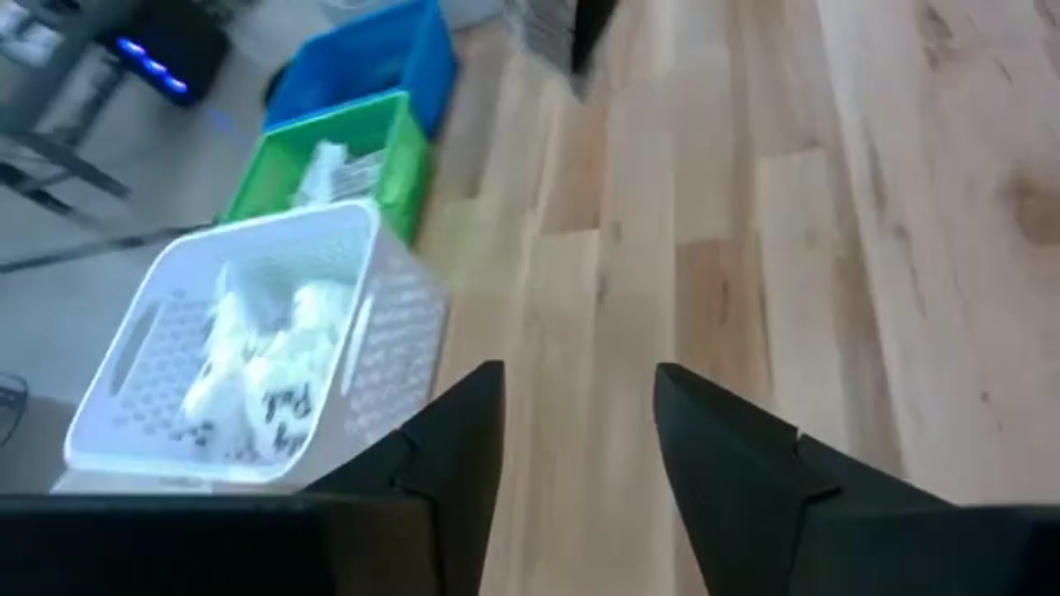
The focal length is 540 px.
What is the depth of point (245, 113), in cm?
274.7
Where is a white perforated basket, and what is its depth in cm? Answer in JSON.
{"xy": [333, 242], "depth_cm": 32.0}
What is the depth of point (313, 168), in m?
0.418
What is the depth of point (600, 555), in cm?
23.5
